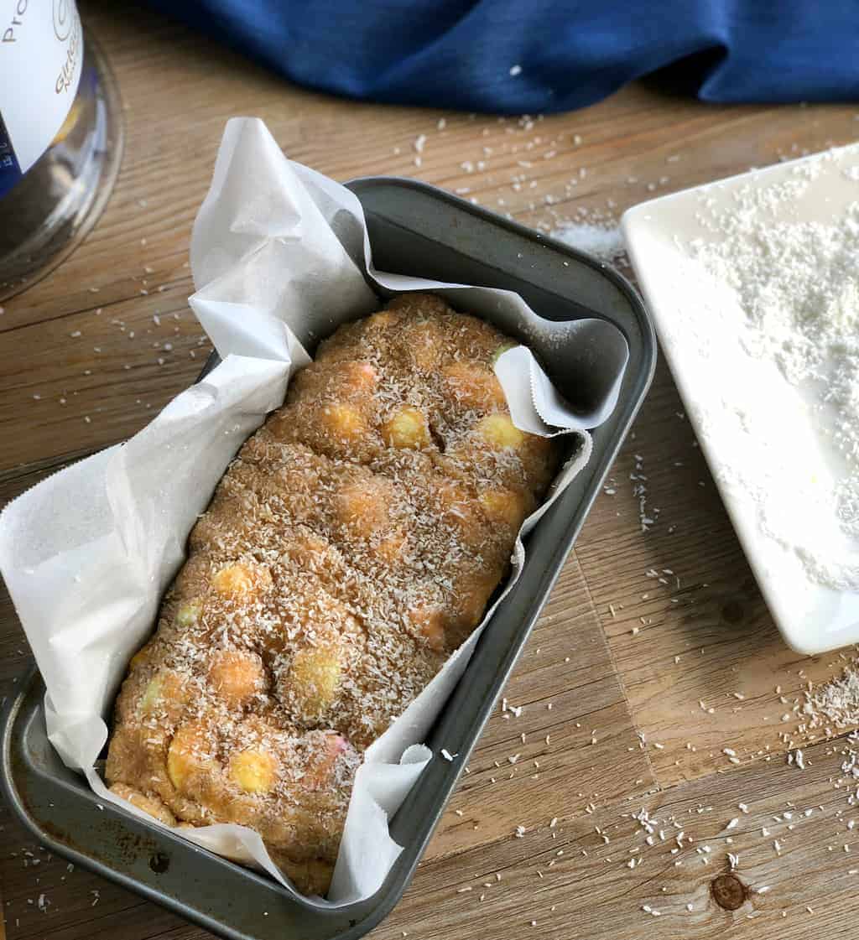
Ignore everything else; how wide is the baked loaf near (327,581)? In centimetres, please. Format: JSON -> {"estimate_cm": 8.8}
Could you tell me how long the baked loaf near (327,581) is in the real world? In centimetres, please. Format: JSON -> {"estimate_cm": 18.2}
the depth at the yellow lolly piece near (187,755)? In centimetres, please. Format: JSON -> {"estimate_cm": 47.4}
